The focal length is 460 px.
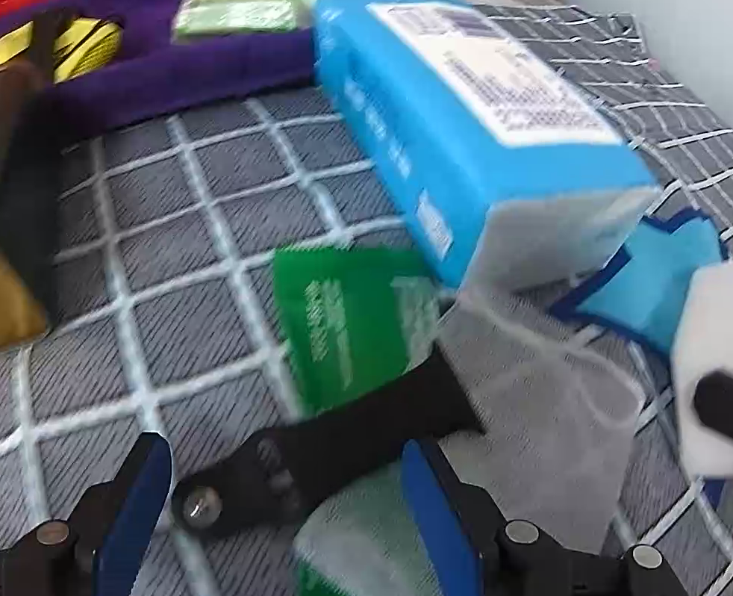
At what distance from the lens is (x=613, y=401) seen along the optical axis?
0.490 feet

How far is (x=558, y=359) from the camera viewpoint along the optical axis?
6.05 inches

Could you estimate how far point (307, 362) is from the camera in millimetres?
143

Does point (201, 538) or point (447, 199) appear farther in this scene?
point (447, 199)

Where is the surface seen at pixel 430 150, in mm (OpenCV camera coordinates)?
(22, -47, 143)

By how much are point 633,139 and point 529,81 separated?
0.135m

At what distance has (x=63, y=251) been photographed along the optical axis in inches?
6.16

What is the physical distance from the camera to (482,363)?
0.486 feet

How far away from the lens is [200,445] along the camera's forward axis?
0.409 feet

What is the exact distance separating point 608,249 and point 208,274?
0.525ft

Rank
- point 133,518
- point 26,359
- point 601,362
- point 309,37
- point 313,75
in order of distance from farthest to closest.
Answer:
point 313,75, point 309,37, point 601,362, point 26,359, point 133,518

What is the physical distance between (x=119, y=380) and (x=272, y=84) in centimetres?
17.3

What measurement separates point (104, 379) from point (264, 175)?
0.358 feet

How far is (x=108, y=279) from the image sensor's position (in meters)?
0.152

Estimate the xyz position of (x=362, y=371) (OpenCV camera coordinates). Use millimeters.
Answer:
(-1, 23, 143)

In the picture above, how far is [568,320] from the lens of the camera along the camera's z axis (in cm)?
16.6

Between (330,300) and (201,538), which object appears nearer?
(201,538)

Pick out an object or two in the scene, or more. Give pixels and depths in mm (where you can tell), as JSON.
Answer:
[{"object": "translucent mesh bag", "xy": [541, 404]}, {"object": "green packet", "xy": [347, 322], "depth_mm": 152}, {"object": "sponge", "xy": [720, 329]}, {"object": "purple tray", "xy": [160, 75], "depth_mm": 191}]
